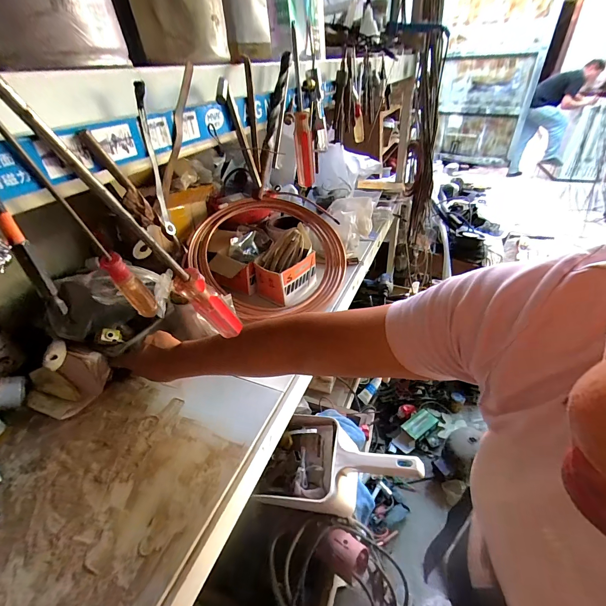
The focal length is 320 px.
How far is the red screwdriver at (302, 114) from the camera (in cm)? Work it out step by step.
Edge pixels: (294, 24), (305, 188)
Real span across the line of sight ≈ 17.5 cm
Span in pixels = √((305 - 294)² + (188 - 24)²) = 164 px
Distance from the camera = focal length · real span / span in pixels = 320 · 17.5 / 164 = 34.1 cm
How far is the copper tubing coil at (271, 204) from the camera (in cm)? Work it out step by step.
Edge pixels: (186, 259), (346, 259)
Real span across the line of sight ≈ 37.2 cm
Span in pixels = 346 - 186 = 160 px
Distance from the camera = focal length · real span / span in pixels = 320 · 37.2 / 160 = 74.4 cm
